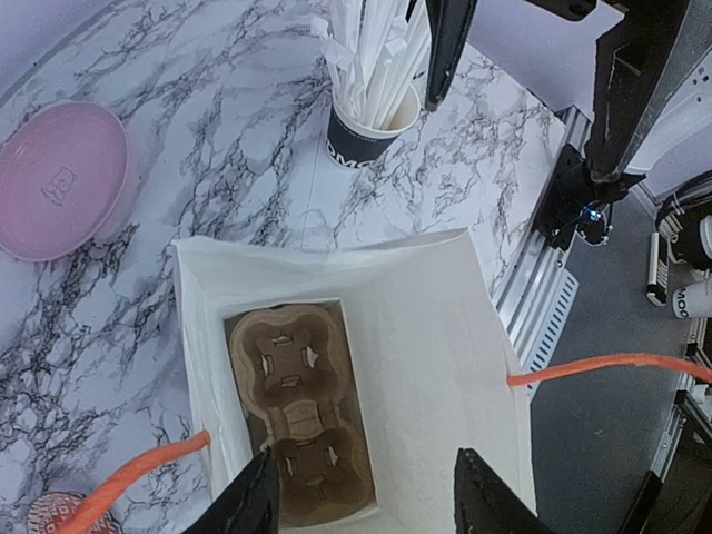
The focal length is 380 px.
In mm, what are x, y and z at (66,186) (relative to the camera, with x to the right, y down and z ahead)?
(-341, -101, 331)

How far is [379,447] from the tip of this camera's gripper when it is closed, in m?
0.226

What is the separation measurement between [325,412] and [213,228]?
221 millimetres

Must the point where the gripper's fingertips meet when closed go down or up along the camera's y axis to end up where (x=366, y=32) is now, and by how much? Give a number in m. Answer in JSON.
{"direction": "up", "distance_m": 0.233}

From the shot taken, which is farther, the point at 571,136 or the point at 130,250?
the point at 571,136

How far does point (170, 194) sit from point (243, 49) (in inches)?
9.02

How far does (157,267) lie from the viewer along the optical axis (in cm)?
35.2

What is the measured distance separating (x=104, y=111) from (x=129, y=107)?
4.0cm

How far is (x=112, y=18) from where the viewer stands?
1.265 feet

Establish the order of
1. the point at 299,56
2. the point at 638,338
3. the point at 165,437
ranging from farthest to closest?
the point at 638,338
the point at 299,56
the point at 165,437

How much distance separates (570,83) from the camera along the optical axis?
565 millimetres

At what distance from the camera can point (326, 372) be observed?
0.352m

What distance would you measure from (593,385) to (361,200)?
434 mm

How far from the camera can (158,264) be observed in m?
0.353

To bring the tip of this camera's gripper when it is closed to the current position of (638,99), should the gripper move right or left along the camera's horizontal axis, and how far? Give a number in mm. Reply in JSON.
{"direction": "right", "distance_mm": 87}

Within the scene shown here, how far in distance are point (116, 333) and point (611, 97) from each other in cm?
42.8

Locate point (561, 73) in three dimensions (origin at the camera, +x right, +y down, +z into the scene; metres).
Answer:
(0.365, -0.369, 0.559)

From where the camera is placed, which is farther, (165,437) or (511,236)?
(511,236)

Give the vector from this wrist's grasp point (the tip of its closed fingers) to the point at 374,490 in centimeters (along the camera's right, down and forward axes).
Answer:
(1.0, 15.4, 22.8)

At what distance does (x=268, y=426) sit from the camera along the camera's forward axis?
1.025 feet

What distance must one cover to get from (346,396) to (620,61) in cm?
32.6

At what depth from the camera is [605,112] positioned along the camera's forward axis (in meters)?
0.105

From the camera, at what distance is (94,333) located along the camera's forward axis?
32.0 cm

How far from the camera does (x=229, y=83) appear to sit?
413mm

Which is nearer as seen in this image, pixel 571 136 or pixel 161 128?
pixel 161 128

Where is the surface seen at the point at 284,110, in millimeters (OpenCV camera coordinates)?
(-97, -201, 425)

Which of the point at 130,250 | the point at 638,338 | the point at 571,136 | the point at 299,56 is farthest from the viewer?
the point at 571,136
